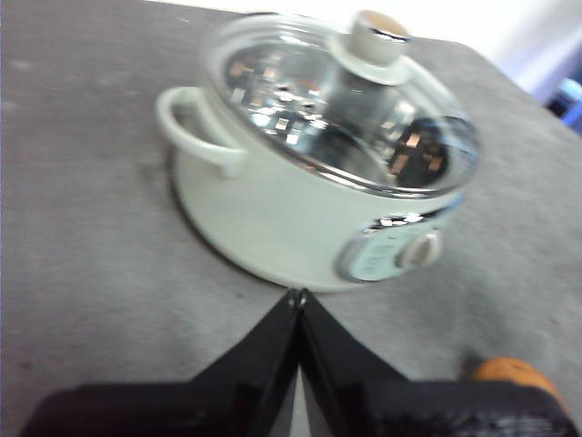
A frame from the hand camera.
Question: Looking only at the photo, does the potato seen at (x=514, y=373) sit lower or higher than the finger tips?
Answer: The potato seen at (x=514, y=373) is lower in the photo.

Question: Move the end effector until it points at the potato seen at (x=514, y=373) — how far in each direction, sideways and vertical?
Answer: It needs 17.6 cm right and 16.4 cm down.

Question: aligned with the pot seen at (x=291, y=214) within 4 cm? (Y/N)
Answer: Y

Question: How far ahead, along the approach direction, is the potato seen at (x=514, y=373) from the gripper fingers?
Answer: It's 15.7 cm.

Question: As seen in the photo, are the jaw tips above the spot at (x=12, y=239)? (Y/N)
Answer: N.

